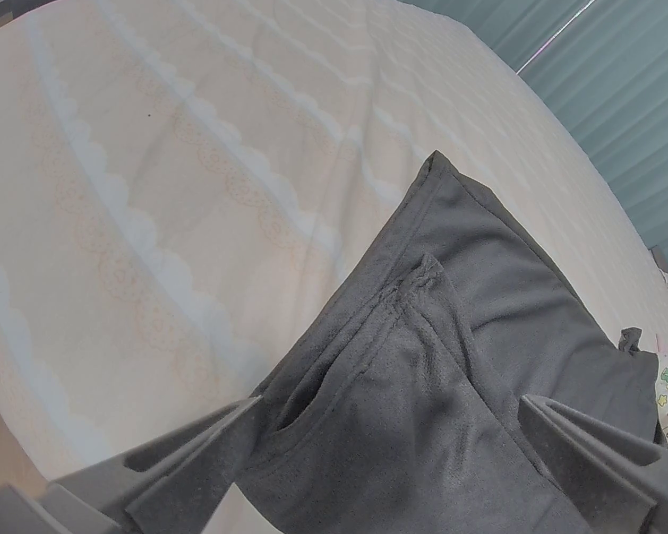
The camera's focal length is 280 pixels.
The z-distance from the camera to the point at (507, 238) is 22.4 centimetres.
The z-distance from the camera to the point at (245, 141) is 17.1 centimetres.
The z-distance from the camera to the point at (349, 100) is 23.2 centimetres.
